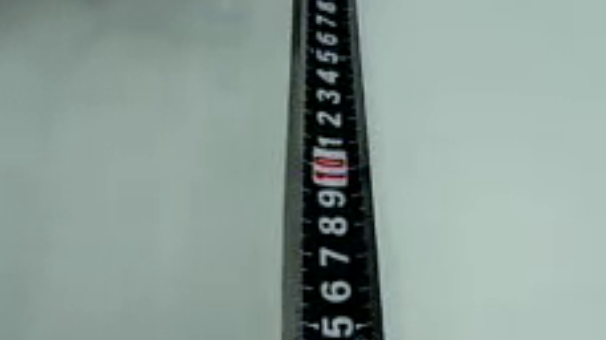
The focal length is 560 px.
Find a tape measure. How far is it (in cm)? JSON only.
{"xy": [333, 312], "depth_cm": 14.9}
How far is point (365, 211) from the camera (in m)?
0.17
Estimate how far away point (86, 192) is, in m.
0.18
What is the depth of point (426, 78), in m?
0.21
